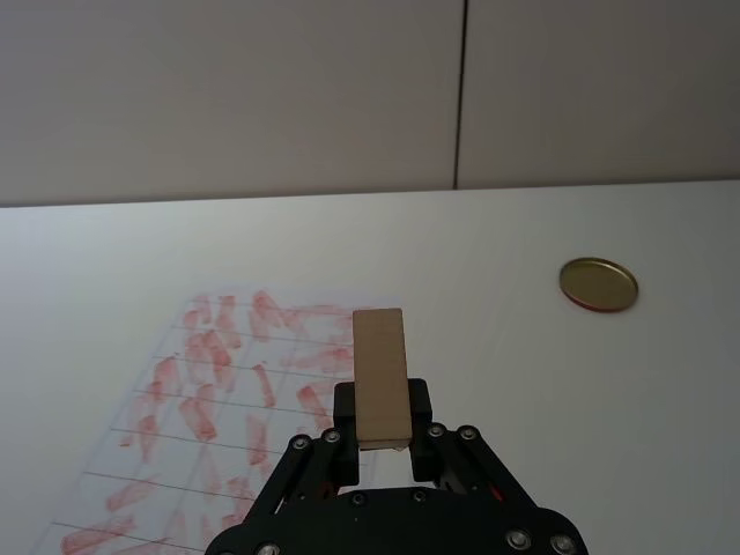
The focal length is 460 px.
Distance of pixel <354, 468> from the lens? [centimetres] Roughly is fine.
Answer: around 15 centimetres
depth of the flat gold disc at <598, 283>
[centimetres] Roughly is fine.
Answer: around 40 centimetres
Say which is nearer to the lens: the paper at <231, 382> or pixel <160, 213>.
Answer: the paper at <231, 382>
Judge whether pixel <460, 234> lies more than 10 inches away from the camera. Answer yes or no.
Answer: yes
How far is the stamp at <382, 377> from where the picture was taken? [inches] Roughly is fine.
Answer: around 6 inches
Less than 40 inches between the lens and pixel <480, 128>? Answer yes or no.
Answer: yes
